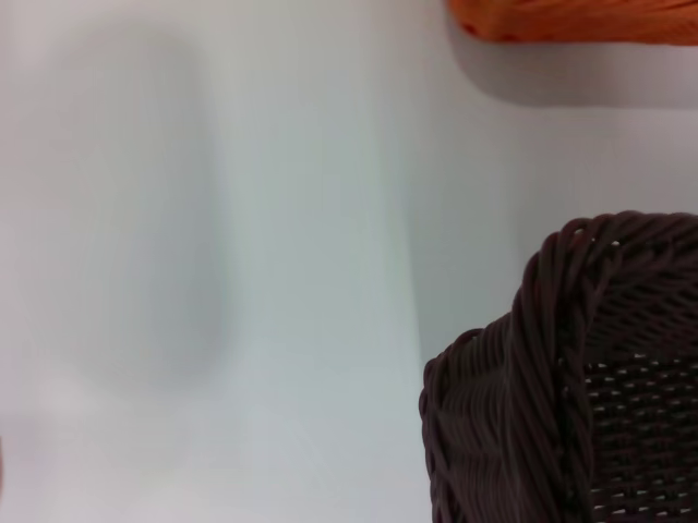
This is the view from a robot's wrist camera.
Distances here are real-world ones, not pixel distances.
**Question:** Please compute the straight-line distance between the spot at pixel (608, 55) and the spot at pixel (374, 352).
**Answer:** 19.9 cm.

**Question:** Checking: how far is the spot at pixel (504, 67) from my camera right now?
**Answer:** 34.3 cm.

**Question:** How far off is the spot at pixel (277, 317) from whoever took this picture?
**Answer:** 31.9 cm.

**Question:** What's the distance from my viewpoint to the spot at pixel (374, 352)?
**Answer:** 32.3 cm.

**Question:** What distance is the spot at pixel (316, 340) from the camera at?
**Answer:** 32.0 cm.

